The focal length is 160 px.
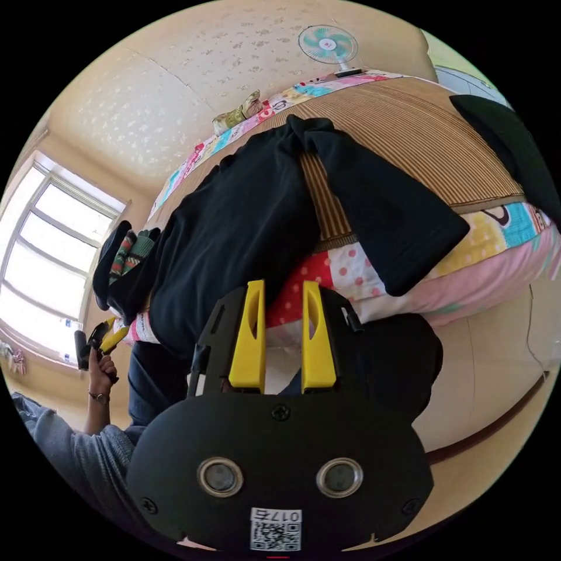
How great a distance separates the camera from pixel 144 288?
1.409 feet

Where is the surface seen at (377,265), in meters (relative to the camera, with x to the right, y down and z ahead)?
(0.089, -0.019, 0.133)

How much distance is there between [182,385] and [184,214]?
0.519m

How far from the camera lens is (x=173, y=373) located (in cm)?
41.2

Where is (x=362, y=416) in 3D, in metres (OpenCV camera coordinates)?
(0.028, 0.044, 0.040)

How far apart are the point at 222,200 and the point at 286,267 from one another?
0.872 feet

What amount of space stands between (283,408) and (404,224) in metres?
0.161

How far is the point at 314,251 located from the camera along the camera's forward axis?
0.182 m

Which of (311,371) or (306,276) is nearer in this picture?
(311,371)

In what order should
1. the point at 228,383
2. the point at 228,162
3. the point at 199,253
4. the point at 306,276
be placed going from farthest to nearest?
the point at 228,162 > the point at 199,253 > the point at 306,276 > the point at 228,383

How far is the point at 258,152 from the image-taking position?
1.118 ft

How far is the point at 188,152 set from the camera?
1.163 meters

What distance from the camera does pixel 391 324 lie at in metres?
0.150

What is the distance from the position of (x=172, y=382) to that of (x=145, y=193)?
2273 millimetres

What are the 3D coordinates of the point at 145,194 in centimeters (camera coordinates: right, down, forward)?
(-170.3, -116.0, 145.0)

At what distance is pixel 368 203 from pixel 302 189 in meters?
0.087

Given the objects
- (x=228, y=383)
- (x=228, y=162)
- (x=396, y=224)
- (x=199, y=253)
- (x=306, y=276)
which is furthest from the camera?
(x=228, y=162)

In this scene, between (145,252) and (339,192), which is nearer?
(339,192)

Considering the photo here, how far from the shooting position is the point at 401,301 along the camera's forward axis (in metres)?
0.136

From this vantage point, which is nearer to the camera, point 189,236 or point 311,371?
point 311,371

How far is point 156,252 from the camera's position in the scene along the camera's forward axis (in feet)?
1.401

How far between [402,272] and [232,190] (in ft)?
1.170

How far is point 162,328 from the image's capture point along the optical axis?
0.987ft
